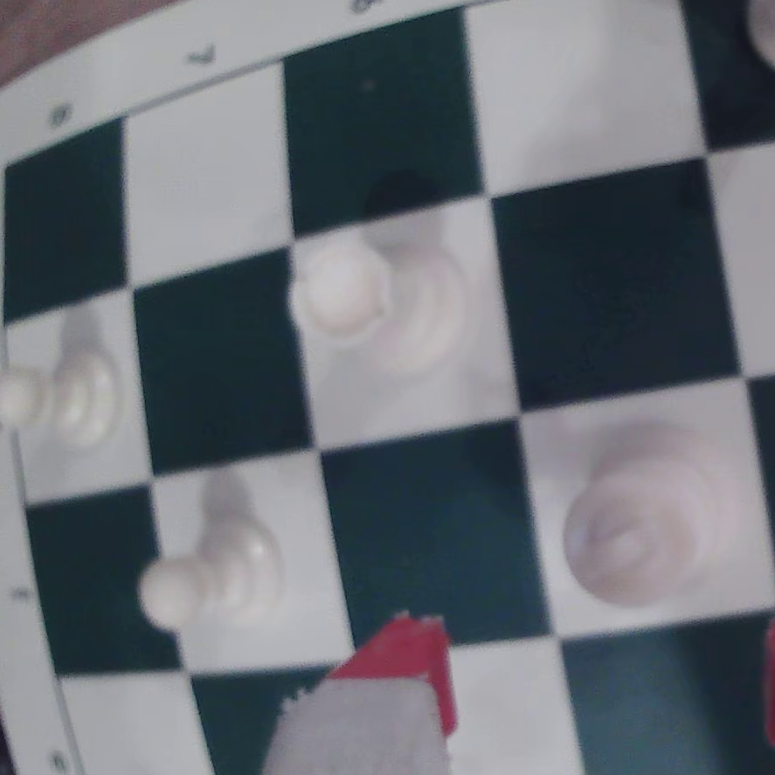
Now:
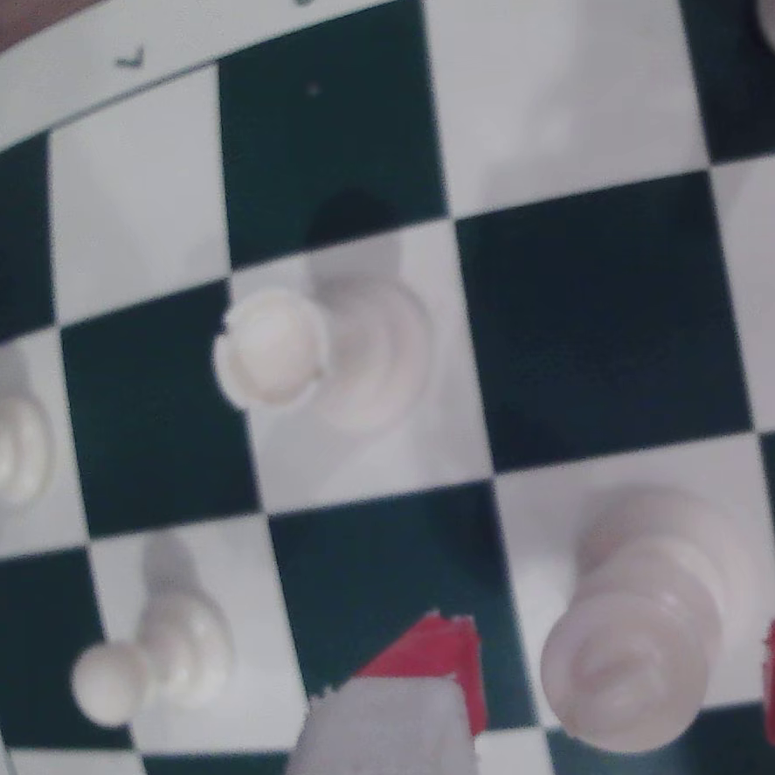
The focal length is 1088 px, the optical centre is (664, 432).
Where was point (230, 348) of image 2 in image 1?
[304, 292]
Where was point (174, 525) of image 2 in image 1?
[233, 461]
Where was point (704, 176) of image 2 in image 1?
[702, 162]
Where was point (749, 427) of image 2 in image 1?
[737, 373]
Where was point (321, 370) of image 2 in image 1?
[382, 310]
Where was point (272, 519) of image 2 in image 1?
[323, 454]
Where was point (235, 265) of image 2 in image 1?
[297, 234]
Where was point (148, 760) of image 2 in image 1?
[196, 679]
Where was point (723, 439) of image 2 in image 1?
[715, 382]
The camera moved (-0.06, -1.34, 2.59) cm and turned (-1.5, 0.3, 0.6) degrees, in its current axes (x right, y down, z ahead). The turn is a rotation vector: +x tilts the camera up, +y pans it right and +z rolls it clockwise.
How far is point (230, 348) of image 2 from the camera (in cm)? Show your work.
In image 1: (304, 292)
Lens distortion: too large to triangulate
Depth ≈ 12.0 cm
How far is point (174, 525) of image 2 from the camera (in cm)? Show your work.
In image 1: (233, 461)
Lens distortion: too large to triangulate
Depth ≈ 15.6 cm
